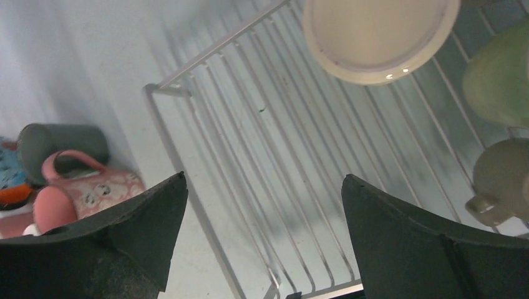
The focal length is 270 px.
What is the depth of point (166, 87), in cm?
33.5
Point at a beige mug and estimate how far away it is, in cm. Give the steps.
Location: (498, 202)
Endpoints: (497, 143), (497, 225)
Size in the image = 225 - 143 = 82 px
True size ≈ 6.9 cm
Distance = focal length · true size / size in the image = 270 · 6.9 / 82 = 22.7 cm
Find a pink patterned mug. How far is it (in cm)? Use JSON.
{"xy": [74, 197], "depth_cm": 33.6}
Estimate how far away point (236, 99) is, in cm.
36.7
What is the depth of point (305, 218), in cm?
35.0
